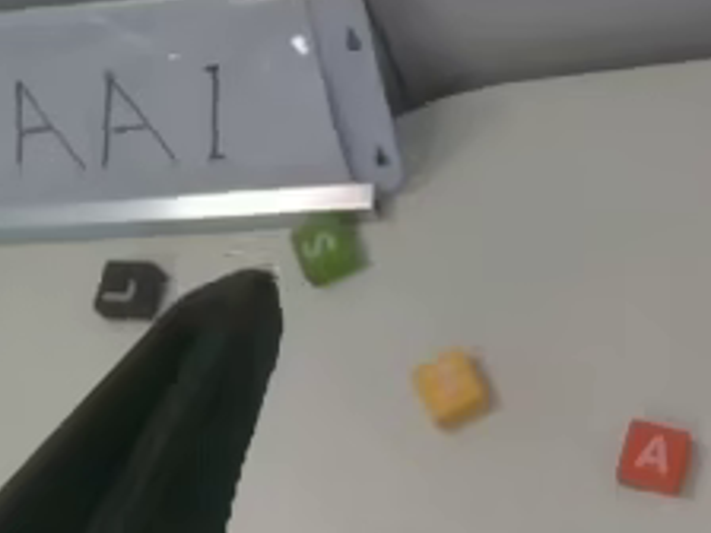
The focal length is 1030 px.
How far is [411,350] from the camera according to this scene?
21.61 inches

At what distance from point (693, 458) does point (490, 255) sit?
0.159 meters

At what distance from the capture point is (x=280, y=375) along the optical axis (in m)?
0.567

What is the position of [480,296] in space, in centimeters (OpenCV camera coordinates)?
(6.8, 1.6, 55.1)

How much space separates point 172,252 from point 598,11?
0.913 ft

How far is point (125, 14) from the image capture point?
571 millimetres

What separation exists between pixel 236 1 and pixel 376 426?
8.83 inches

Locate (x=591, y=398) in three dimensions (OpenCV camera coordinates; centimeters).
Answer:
(11.8, 6.6, 50.3)

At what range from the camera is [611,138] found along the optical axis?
57.1cm

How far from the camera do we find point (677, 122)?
0.561m

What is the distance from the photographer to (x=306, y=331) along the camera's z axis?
0.576m

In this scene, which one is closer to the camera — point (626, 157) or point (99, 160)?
point (626, 157)

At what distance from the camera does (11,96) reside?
0.618 meters

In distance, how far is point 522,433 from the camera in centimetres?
50.7

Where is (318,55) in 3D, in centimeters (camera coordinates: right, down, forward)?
(-1.5, -10.7, 55.2)

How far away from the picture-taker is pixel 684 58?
59.8cm

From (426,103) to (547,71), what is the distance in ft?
0.256

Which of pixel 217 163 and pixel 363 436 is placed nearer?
pixel 363 436

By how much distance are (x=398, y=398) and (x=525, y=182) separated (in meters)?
0.141

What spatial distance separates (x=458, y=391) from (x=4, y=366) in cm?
27.1
